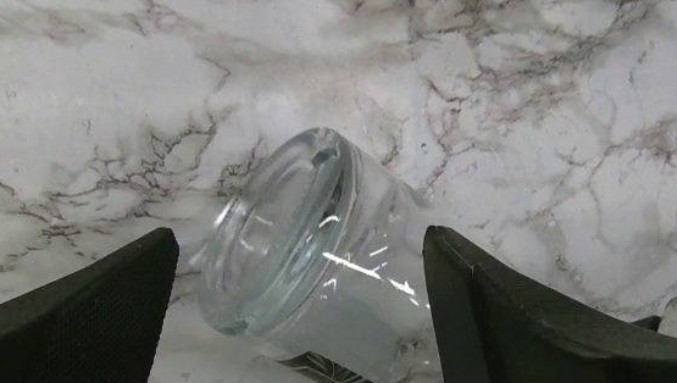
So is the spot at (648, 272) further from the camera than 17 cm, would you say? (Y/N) Y
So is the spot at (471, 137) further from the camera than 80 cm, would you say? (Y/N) N
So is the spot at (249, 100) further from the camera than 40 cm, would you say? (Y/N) N
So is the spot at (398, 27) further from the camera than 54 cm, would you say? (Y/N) N
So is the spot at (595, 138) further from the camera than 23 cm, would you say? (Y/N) Y
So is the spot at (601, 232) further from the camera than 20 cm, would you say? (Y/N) Y
